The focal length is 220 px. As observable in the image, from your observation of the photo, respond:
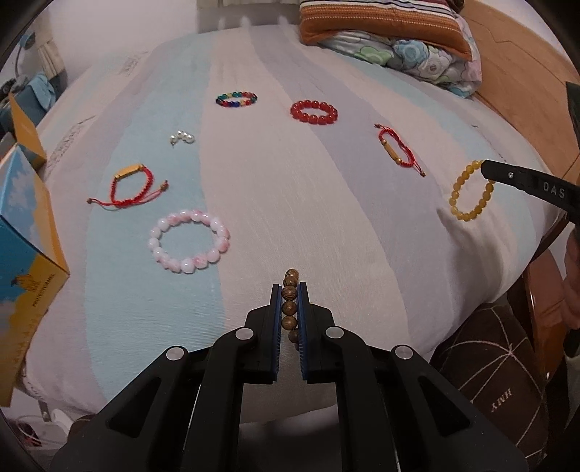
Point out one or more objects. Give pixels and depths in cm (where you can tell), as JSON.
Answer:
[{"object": "red bead bracelet", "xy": [313, 110]}, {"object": "bed", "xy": [327, 182], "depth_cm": 23.2}, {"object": "multicolour bracelet", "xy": [236, 99]}, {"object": "pink bracelet", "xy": [189, 240]}, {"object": "wooden bead bracelet", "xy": [290, 308]}]

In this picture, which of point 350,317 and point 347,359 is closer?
point 347,359

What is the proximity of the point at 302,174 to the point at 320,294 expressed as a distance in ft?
0.427

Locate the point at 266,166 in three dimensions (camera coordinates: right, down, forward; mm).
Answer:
(-24, -80, 238)

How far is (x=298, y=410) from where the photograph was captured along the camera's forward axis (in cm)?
13.0

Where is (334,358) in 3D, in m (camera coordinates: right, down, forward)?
(0.016, 0.043, 0.070)

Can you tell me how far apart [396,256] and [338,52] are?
861 millimetres

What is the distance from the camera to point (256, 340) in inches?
2.99

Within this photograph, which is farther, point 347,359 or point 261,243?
point 261,243

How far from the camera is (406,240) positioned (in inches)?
8.09

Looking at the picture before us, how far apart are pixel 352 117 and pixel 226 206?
25.7 centimetres

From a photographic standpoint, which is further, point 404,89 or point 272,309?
point 404,89

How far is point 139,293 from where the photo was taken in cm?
15.8

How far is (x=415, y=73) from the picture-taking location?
565 millimetres

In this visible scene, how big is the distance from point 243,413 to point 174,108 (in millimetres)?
445

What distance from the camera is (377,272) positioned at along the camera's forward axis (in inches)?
7.33

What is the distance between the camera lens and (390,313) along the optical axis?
0.554ft

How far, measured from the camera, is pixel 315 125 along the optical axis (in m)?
0.288
